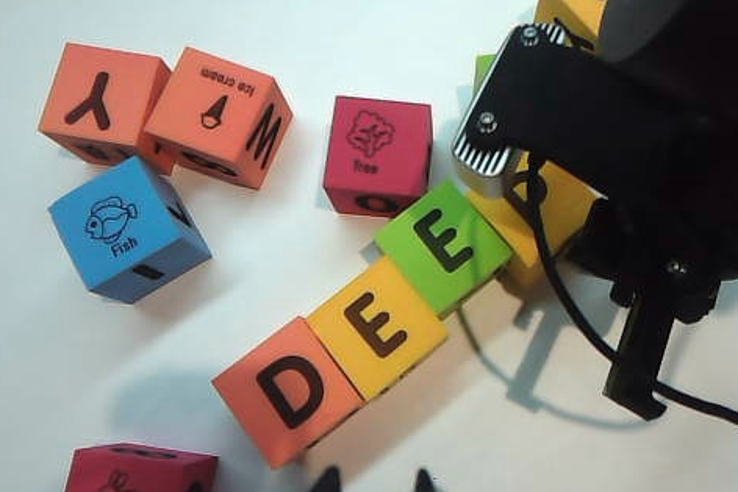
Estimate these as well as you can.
### Suppose the wrist-camera picture is spun 180 degrees. Of the blue Fish block at (x=128, y=228) or the red Tree block at (x=379, y=153), which ends up closer to the image's bottom?
[A] the red Tree block
[B] the blue Fish block
A

### In image coordinates where x increases rightward, what sign, negative or positive, does the horizontal displacement from the red Tree block at (x=379, y=153) to the blue Fish block at (x=128, y=228) have?
[A] negative
[B] positive
A

### Viewed upside down, would the blue Fish block at (x=128, y=228) look lower in the photo than the red Tree block at (x=379, y=153)?
[A] yes
[B] no
B

### If a robot misplaced the red Tree block at (x=379, y=153) onto the blue Fish block at (x=128, y=228)'s location, which direction in the image fixes it, right or left?
[A] right
[B] left
A

